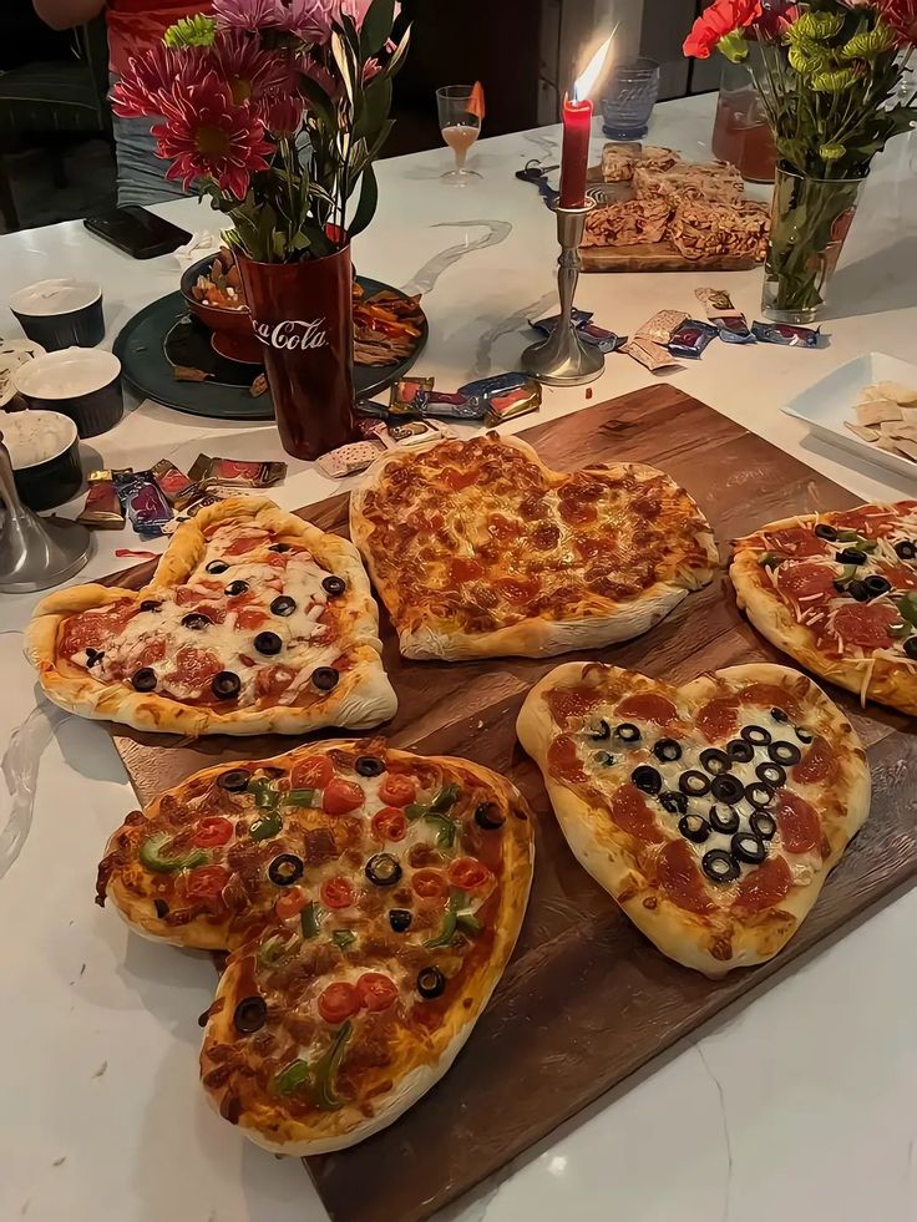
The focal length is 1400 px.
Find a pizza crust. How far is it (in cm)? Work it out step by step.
Pixel: (187, 719)
Edges: (25, 652), (376, 632)
Size in the image = sqrt((376 - 25)^2 + (652 - 632)^2) = 352 px
Real size ≈ 25.5 cm
Distance = focal length * real size / size in the image = 1400 * 25.5 / 352 = 101.4 cm
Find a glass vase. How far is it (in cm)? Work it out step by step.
Pixel: (805, 242)
Edges: (784, 322), (824, 178)
Size in the image = sqrt((824 - 784)^2 + (322 - 178)^2) = 149 px
Real size ≈ 14.7 cm
Distance = focal length * real size / size in the image = 1400 * 14.7 / 149 = 138.1 cm
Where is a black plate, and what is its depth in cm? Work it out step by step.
Pixel: (227, 375)
Edges: (115, 353), (406, 370)
Size in the image = sqrt((406 - 115)^2 + (370 - 353)^2) = 291 px
Real size ≈ 28.0 cm
Distance = focal length * real size / size in the image = 1400 * 28.0 / 291 = 134.7 cm
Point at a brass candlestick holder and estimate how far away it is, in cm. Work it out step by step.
Pixel: (565, 336)
Edges: (562, 384), (587, 197)
Size in the image = sqrt((587 - 562)^2 + (384 - 197)^2) = 189 px
Real size ≈ 18.2 cm
Distance = focal length * real size / size in the image = 1400 * 18.2 / 189 = 134.8 cm
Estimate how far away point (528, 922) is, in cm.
91.4
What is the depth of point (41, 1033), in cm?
87.8
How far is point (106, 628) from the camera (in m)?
1.051
